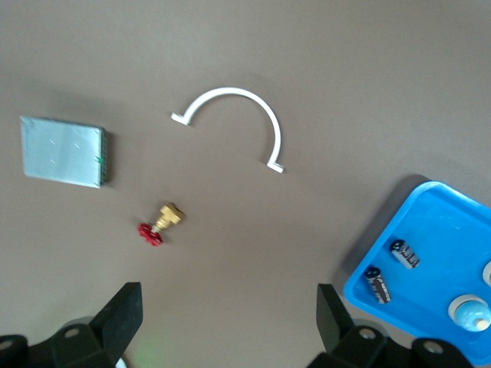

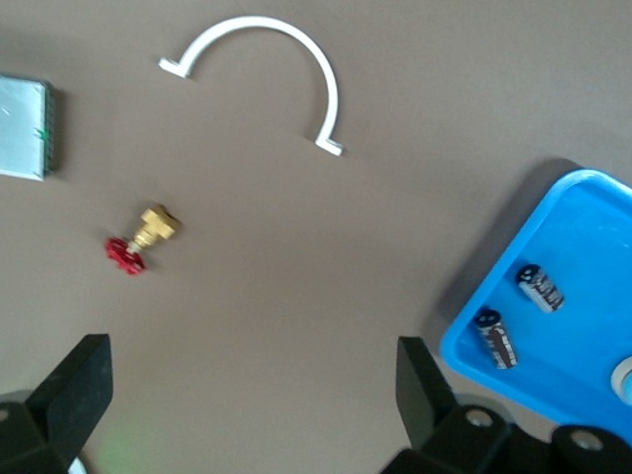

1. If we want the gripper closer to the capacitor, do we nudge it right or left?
Right.
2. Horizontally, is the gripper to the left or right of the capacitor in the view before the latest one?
Left.
